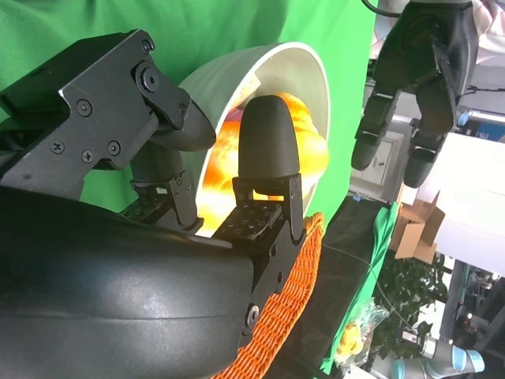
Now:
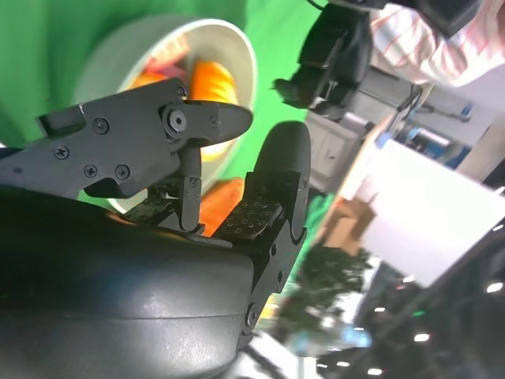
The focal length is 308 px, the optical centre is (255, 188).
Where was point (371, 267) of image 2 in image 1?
[449, 271]
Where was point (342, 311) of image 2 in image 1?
[430, 326]
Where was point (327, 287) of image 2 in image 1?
[406, 302]
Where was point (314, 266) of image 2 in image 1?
[387, 281]
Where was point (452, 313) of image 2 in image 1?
out of view
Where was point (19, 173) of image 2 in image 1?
on the gripper
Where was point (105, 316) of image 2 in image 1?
on the gripper
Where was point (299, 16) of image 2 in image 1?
[342, 28]
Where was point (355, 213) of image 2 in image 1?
[421, 217]
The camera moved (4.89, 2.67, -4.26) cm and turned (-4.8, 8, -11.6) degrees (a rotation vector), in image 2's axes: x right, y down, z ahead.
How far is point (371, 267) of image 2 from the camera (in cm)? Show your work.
Match in image 1: (449, 271)
Lens distortion: small
With the camera's turn undone = (449, 271) rotated by (4.8, -8, 11.6) degrees = (374, 269)
Disparity in x = 374 - 371 = 3 px, too small to triangulate
Depth by eye ≈ 490.6 cm
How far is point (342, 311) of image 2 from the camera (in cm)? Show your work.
Match in image 1: (430, 326)
Lens distortion: small
With the camera's turn undone = (430, 326) rotated by (4.8, -8, 11.6) degrees = (347, 314)
Disparity in x = 347 - 342 = 5 px, too small to triangulate
Depth by eye ≈ 498.4 cm
